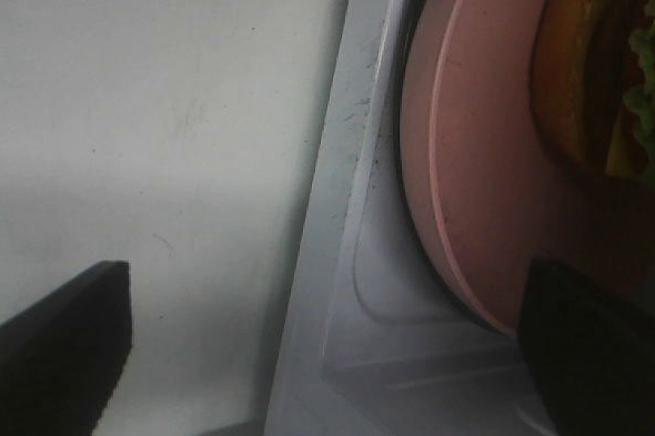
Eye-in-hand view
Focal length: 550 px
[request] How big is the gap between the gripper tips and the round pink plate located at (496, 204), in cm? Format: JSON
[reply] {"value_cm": 17.8}
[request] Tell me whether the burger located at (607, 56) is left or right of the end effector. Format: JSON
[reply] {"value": "right"}
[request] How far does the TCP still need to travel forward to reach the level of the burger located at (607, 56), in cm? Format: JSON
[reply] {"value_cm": 15.1}
